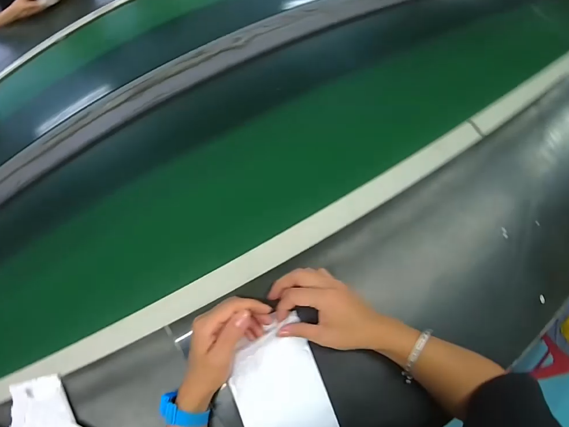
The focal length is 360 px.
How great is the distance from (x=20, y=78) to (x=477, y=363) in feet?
3.230

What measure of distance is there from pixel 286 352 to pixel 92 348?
0.820 ft

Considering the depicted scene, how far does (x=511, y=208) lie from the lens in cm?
46.3

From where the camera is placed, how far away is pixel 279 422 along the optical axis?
1.197 feet

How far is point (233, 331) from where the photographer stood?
1.064 feet

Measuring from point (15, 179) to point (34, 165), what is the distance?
4.8 cm

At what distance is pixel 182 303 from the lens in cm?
41.7

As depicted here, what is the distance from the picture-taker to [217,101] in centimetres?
51.8

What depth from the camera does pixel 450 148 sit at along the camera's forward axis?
484mm

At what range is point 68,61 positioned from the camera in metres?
0.636

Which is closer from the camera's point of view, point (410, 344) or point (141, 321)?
point (410, 344)

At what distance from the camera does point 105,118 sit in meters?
0.518

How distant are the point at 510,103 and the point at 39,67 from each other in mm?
972

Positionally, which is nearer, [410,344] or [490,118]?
[410,344]

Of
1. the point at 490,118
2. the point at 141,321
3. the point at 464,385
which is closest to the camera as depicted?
the point at 464,385

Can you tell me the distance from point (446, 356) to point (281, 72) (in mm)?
467

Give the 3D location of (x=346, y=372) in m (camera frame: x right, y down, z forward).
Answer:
(0.079, 0.182, 0.382)

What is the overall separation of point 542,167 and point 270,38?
1.721 feet

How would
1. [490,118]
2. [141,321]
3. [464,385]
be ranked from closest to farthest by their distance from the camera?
[464,385], [141,321], [490,118]

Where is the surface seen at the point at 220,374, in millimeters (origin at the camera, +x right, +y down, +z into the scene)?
(-60, 162, 328)

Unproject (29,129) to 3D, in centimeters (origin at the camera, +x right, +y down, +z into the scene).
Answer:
(-53.6, -19.0, 60.3)

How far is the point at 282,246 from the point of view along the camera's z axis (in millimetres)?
443
